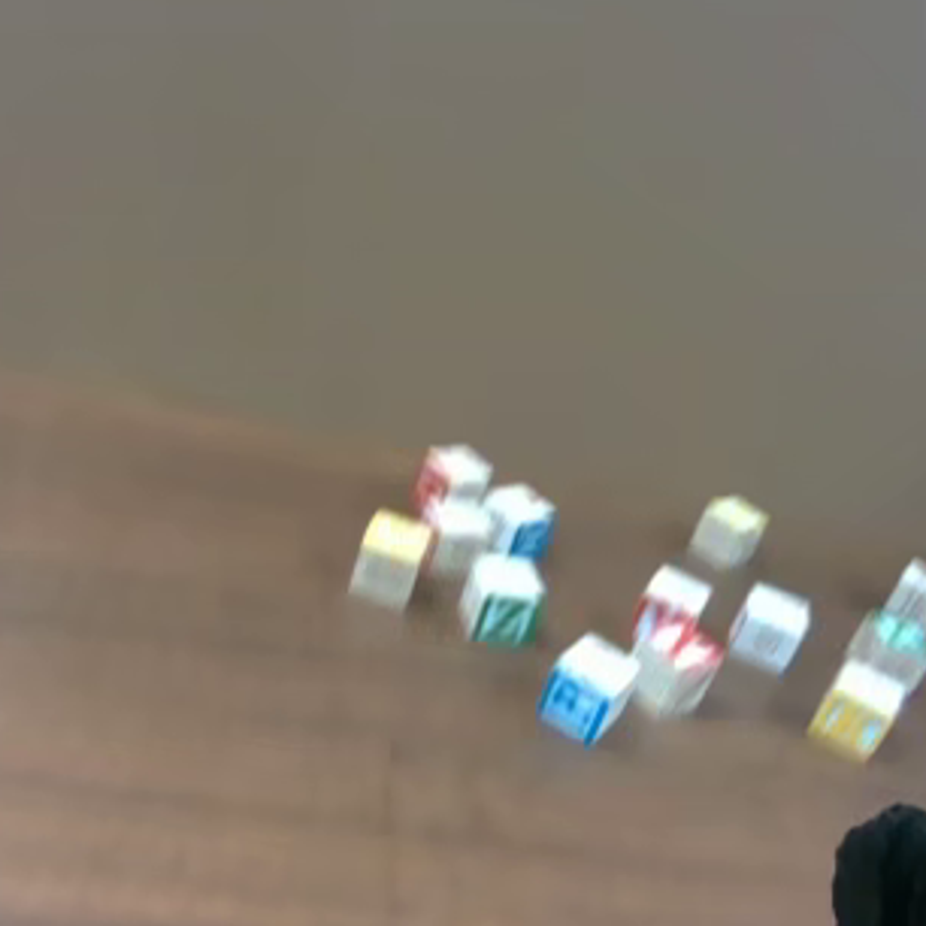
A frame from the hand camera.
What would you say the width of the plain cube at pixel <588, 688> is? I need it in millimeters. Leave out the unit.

33

